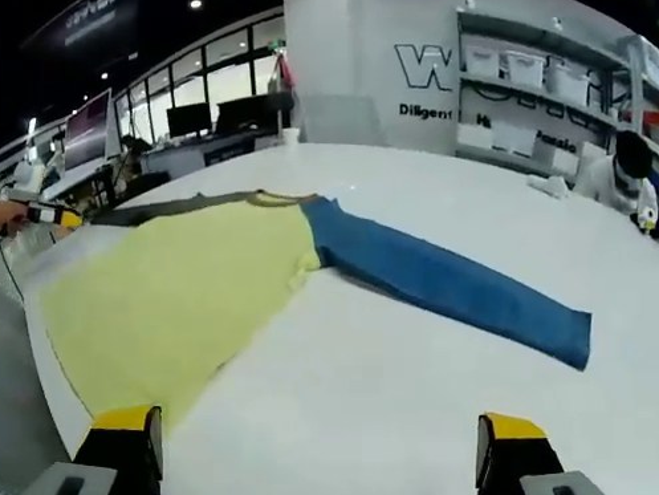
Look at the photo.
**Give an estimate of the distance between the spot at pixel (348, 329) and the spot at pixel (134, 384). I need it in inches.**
6.9

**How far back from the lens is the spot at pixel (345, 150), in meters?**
0.986

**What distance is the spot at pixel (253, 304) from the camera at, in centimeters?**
24.0

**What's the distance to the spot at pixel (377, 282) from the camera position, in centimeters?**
25.9

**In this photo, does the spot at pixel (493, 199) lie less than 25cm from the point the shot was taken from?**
no

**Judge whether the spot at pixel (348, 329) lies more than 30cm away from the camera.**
no

